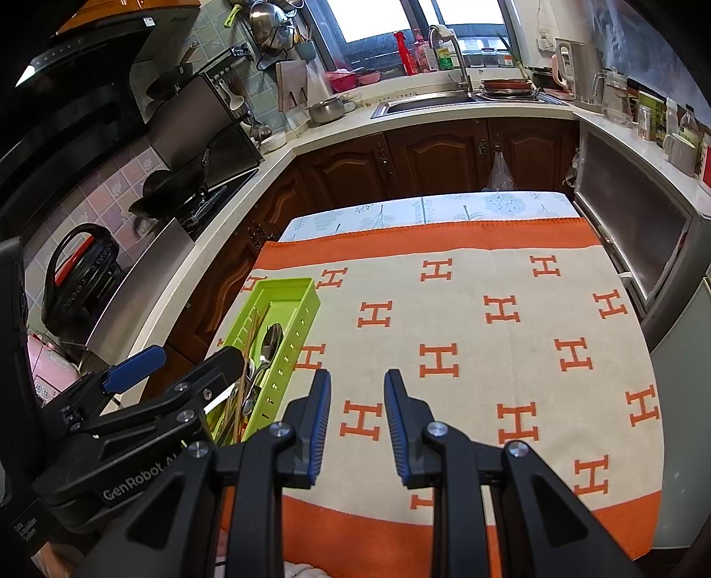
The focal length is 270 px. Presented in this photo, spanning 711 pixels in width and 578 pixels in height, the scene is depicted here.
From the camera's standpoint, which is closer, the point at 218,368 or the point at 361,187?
the point at 218,368

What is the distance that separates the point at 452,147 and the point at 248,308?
0.875m

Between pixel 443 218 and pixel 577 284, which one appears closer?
pixel 577 284

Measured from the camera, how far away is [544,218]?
0.398 m

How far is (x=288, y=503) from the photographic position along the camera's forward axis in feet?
0.782

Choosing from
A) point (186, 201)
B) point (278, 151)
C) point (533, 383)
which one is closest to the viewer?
point (533, 383)

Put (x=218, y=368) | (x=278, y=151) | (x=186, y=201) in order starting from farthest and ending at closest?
(x=278, y=151) > (x=186, y=201) > (x=218, y=368)

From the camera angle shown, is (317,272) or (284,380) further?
(317,272)

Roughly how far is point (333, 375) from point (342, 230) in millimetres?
330

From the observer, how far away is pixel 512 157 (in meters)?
0.792

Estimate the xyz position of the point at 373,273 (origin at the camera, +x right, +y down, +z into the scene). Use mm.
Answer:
(25, -51, 434)

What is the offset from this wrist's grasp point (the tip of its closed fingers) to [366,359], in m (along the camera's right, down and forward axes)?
(0.010, 0.031, 0.209)

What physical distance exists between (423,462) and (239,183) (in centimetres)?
93.4

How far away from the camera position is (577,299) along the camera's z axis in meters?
0.285

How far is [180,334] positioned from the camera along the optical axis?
0.466m

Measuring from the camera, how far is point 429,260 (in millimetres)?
416

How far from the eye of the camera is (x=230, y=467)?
64 millimetres

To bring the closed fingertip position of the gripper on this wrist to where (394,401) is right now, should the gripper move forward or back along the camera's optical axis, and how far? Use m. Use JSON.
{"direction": "back", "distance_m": 0.032}

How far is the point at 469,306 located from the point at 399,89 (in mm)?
1346

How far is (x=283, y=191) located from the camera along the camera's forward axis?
2.839ft

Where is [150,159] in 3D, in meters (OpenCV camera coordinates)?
(-0.875, -0.614, 0.771)

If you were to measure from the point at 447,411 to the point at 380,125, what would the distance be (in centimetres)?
90.7

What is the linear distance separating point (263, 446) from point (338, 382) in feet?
0.865

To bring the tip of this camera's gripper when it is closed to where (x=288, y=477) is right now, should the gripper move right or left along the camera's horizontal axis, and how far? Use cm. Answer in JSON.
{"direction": "left", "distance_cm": 2.1}

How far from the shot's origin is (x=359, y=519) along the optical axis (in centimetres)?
21.2

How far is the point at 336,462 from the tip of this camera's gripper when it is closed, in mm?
191

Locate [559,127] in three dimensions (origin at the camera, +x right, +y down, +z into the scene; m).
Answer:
(0.746, -0.659, 0.631)
